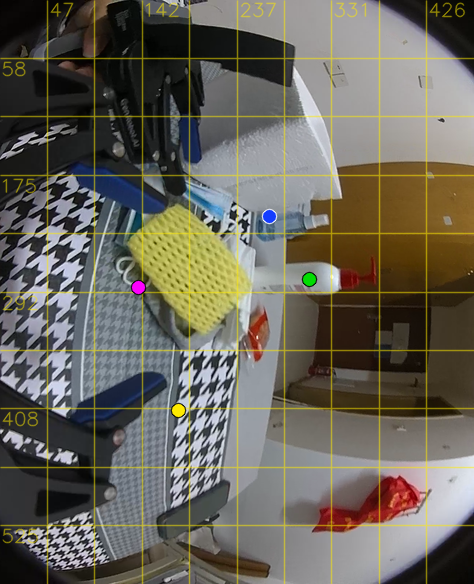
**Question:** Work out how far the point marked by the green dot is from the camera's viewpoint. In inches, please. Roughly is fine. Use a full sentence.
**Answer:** The distance from the camera to the point marked by the green dot is 11 inches.

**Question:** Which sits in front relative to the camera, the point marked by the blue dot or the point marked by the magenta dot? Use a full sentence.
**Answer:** Of the point marked by the blue dot and the point marked by the magenta dot, nearest the camera position is the point marked by the magenta dot.

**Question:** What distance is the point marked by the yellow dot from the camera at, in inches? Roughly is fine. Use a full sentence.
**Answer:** The distance from the camera to the point marked by the yellow dot is 9 inches.

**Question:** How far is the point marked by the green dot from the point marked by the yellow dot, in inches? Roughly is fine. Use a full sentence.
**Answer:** Measured in 3D, the distance from the point marked by the green dot to the point marked by the yellow dot is 9 inches.

